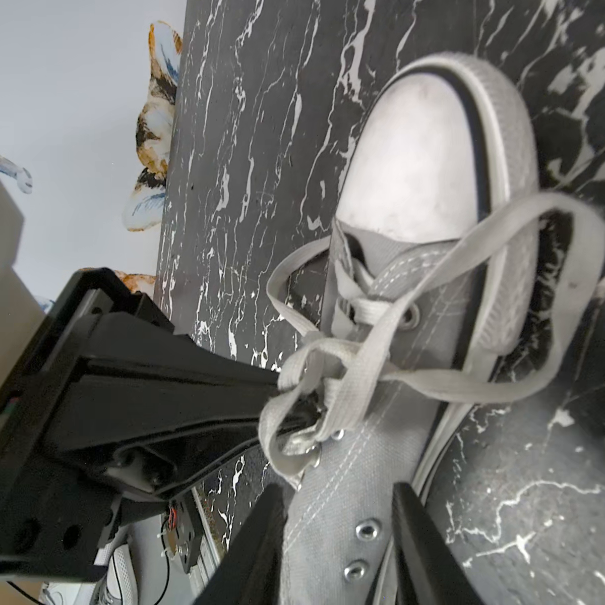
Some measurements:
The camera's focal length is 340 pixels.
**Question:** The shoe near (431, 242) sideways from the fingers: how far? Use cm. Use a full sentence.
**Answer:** The off-center distance of the shoe near (431, 242) from the gripper centerline is 2.3 cm to the right.

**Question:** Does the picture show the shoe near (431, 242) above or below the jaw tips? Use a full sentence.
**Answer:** The shoe near (431, 242) appears above the jaw tips in the picture.

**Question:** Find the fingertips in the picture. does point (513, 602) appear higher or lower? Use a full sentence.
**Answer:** Point (513, 602) is lower in the picture.

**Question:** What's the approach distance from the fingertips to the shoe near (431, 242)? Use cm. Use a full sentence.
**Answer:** Only counting the approach direction, the shoe near (431, 242) is forward of the fingertip plane by 4.0 cm.

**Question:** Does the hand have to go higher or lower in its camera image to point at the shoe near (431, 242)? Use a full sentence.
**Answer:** Pointing the TCP at the shoe near (431, 242) means moving it in the image up.

